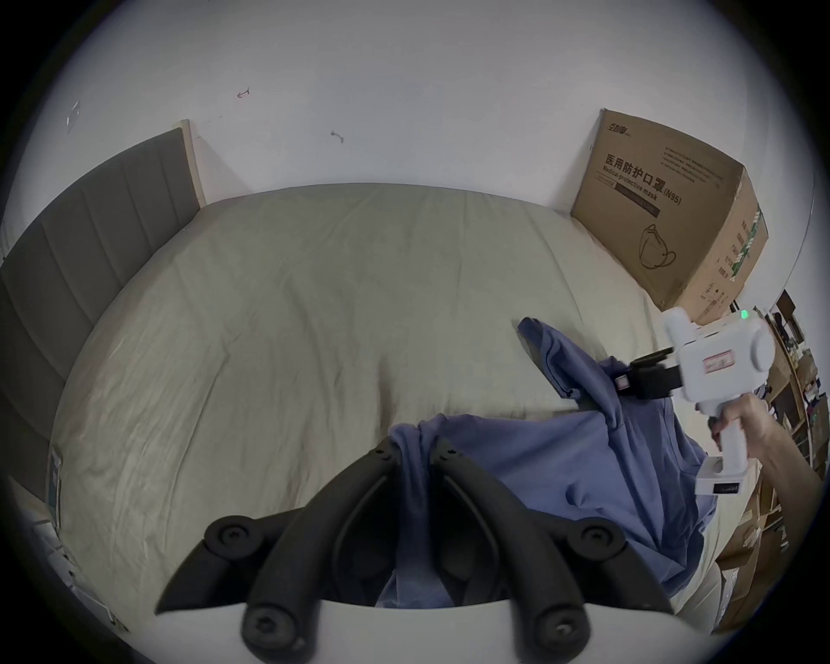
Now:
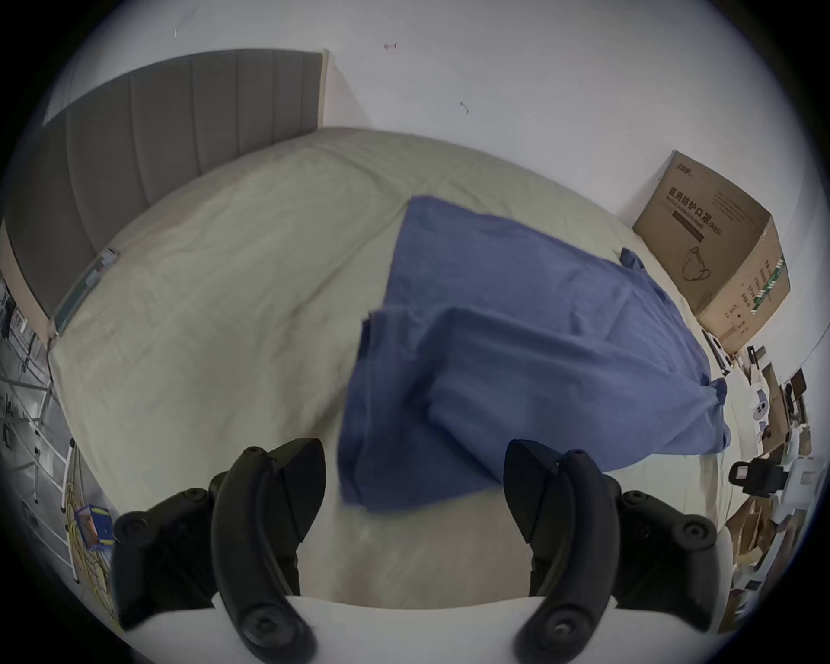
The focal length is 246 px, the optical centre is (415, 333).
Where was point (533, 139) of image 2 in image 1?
[427, 149]
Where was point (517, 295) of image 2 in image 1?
hidden
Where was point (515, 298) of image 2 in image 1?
hidden
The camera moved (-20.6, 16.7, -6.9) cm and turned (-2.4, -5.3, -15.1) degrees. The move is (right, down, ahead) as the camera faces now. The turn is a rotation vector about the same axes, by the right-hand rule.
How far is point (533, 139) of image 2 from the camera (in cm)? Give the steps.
Same point in image 1: (427, 149)
Lens distortion: too large to triangulate
Estimated depth ≈ 69.2 cm
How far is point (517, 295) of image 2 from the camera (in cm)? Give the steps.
Same point in image 1: hidden, so can't triangulate
Estimated depth ≈ 23.3 cm
